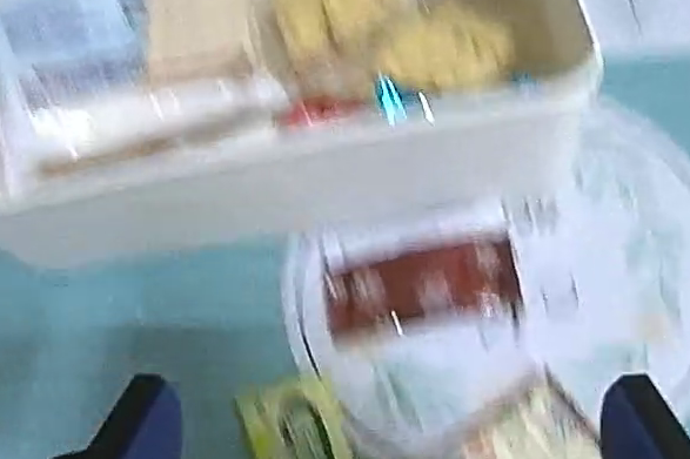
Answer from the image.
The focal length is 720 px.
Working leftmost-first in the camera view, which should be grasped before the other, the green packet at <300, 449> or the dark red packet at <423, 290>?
The green packet
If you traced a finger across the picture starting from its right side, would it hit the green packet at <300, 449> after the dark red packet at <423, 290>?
Yes
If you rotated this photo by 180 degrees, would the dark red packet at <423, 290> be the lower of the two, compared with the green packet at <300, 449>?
Yes
